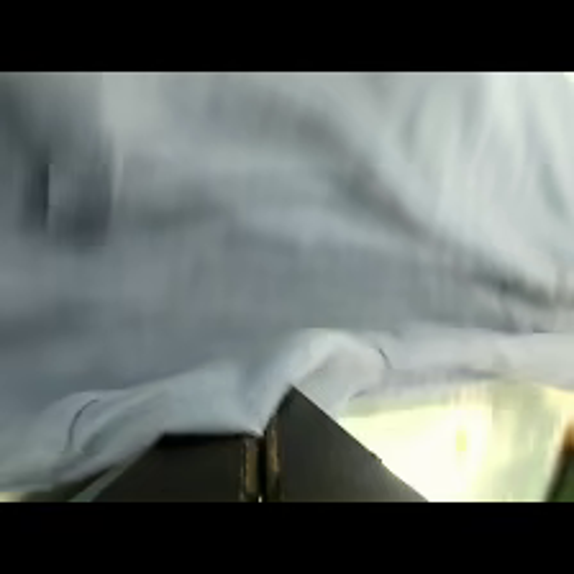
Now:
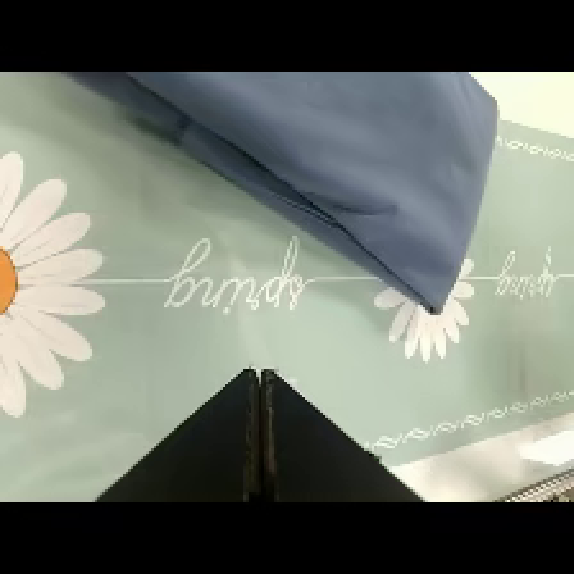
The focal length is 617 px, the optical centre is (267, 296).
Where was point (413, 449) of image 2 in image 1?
out of view
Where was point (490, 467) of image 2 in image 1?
out of view
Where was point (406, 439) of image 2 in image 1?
out of view
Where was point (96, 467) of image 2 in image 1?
out of view
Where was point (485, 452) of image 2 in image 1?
out of view
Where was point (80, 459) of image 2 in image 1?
out of view
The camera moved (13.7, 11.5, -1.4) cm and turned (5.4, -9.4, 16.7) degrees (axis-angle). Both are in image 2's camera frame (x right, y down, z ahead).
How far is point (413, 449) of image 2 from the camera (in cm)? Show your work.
Match in image 1: out of view, so can't triangulate
Estimated depth ≈ 44.4 cm
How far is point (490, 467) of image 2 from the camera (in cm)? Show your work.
Match in image 1: out of view, so can't triangulate
Estimated depth ≈ 50.3 cm
